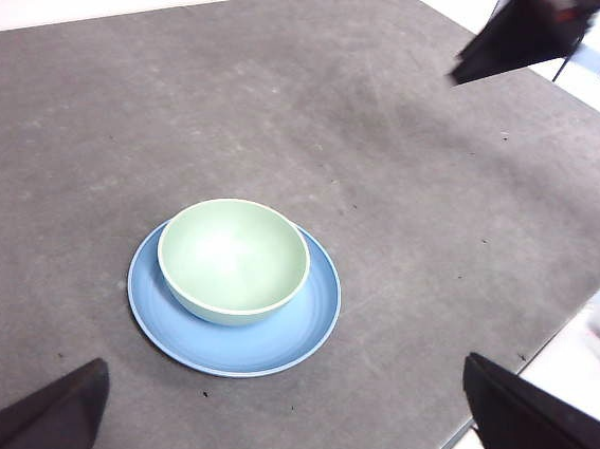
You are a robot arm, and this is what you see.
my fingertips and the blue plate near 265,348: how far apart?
31.8 centimetres
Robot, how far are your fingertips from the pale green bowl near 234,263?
36.8 centimetres
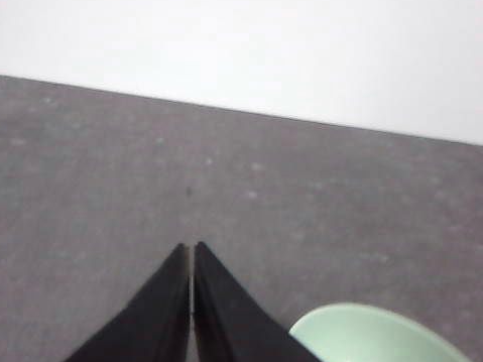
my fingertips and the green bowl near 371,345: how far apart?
26.6 centimetres
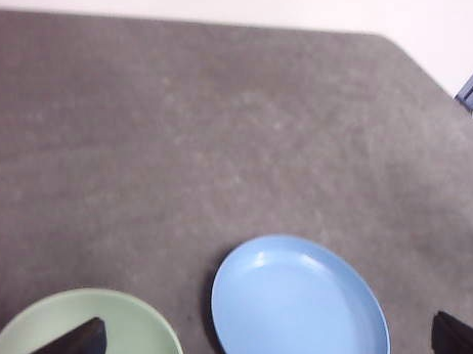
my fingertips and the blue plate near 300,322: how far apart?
37.4 centimetres
